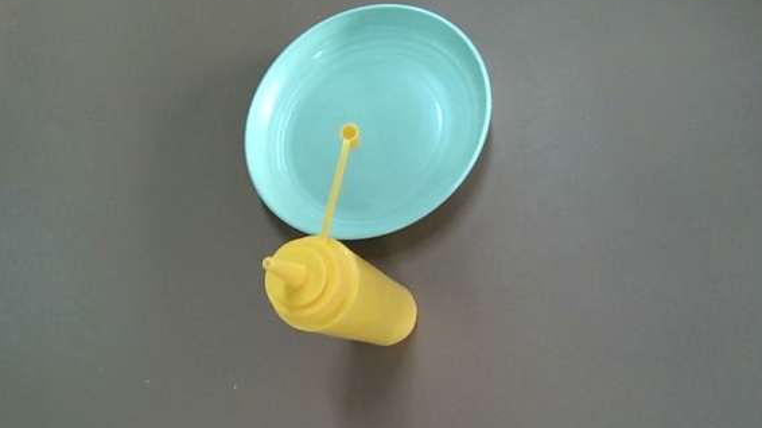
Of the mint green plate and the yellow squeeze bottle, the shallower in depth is the yellow squeeze bottle.
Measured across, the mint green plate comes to 19.7 centimeters.
